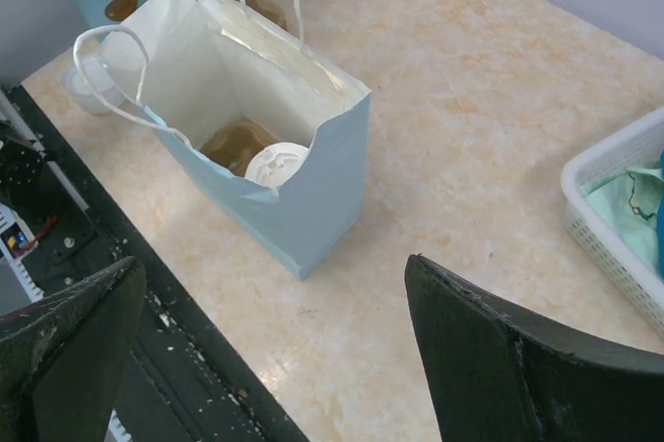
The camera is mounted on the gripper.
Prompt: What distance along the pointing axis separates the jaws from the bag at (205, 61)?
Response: 35 cm

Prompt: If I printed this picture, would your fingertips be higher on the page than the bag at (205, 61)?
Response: no

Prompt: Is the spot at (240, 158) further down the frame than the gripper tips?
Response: no

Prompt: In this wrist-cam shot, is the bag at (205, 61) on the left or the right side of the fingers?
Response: left

